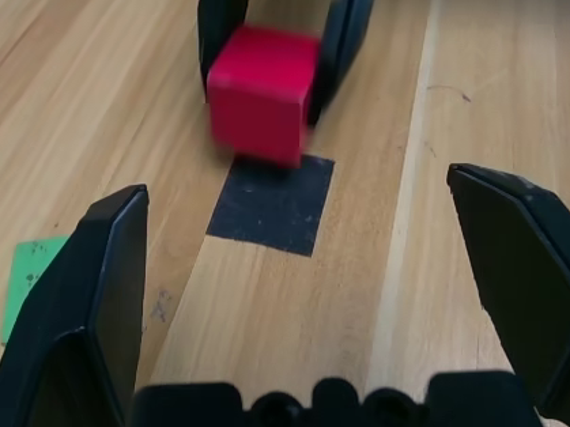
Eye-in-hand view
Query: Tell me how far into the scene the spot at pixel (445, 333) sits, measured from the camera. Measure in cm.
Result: roughly 22.0 centimeters
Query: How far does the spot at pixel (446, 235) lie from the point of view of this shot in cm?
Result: roughly 24.4 centimeters
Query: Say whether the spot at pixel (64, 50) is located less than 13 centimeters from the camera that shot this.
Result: no
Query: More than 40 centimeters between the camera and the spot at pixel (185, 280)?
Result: no
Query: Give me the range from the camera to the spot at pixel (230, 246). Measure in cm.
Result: roughly 24.2 centimeters
